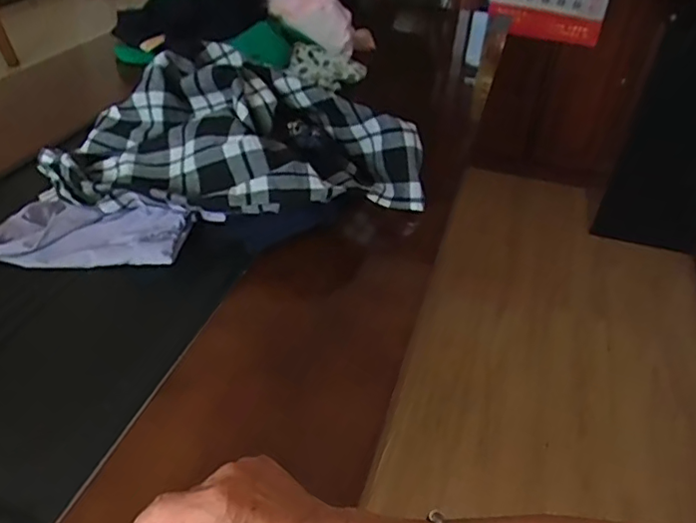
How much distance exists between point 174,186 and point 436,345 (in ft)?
4.39

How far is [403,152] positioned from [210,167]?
22.9 centimetres

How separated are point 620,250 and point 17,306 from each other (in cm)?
174.2

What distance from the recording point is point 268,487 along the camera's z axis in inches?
13.97

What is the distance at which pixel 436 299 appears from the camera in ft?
5.88

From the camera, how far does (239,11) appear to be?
3.714 feet

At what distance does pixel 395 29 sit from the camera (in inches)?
86.66

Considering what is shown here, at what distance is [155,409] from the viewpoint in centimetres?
45.2

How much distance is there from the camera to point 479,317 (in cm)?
178.8

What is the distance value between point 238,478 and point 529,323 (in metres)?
1.53

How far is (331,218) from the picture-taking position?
642mm

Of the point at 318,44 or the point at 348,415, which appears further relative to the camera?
the point at 318,44

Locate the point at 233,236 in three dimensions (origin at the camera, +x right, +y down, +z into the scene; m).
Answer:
(-0.128, -0.029, 0.650)

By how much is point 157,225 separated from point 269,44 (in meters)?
0.49

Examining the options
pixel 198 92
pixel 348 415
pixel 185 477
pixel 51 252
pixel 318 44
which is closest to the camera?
pixel 185 477

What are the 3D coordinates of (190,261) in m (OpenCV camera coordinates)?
(-0.189, -0.001, 0.698)

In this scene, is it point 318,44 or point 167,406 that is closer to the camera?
point 167,406

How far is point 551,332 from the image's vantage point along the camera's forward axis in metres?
1.73

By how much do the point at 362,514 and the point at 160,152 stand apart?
471mm

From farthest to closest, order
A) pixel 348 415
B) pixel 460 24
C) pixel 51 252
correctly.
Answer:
pixel 460 24, pixel 51 252, pixel 348 415

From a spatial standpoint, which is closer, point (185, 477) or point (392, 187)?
point (185, 477)

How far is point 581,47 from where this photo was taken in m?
1.90

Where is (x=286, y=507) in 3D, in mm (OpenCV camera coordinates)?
(-37, 148, 348)
